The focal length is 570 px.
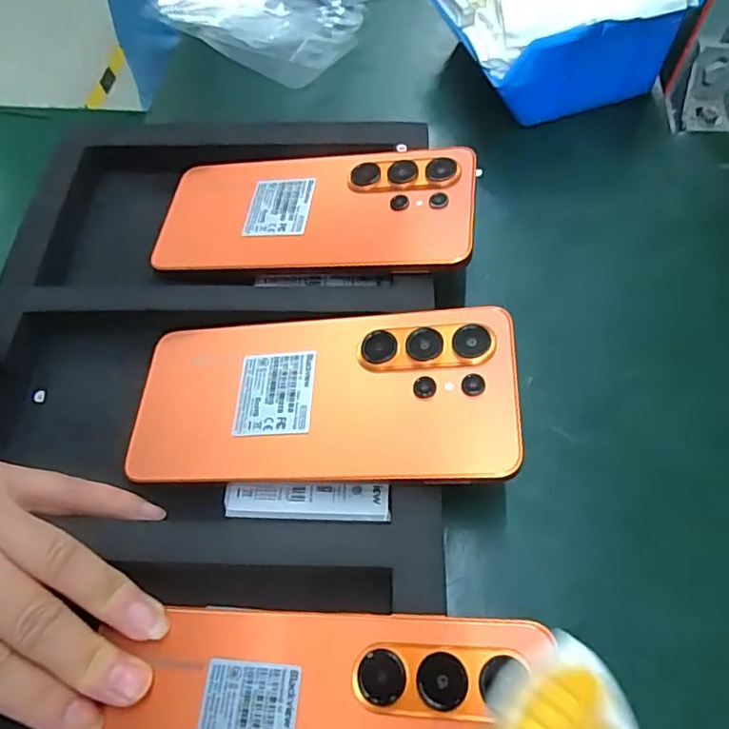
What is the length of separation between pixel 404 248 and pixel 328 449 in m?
0.103

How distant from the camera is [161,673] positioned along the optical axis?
209 millimetres

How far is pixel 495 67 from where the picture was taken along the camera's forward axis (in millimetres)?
335

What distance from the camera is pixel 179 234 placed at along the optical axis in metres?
0.308

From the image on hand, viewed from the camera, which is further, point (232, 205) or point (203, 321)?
point (232, 205)

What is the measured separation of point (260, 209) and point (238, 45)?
0.201m

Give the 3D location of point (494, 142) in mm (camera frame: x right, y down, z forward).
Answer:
(86, -146, 377)

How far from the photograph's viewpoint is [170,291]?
0.941 ft

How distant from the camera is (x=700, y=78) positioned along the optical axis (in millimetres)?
366

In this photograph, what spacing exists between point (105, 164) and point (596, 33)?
298mm

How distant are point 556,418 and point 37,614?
8.97 inches

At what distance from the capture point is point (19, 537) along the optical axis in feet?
0.664

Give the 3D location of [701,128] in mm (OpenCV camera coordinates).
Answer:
(216, -151, 367)

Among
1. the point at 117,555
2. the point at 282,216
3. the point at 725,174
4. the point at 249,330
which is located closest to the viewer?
the point at 117,555

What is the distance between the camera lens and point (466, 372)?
0.780ft

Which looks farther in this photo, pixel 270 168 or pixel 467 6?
pixel 467 6

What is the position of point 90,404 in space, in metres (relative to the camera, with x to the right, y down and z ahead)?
(-0.132, 0.020, 0.277)

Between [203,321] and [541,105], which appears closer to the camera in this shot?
[203,321]

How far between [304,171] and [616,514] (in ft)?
0.767

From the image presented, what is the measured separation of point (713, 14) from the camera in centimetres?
33.9

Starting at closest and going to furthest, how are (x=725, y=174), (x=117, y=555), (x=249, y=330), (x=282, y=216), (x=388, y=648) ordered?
(x=388, y=648)
(x=117, y=555)
(x=249, y=330)
(x=282, y=216)
(x=725, y=174)

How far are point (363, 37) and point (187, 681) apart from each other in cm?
43.7

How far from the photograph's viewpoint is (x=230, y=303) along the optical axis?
11.04 inches
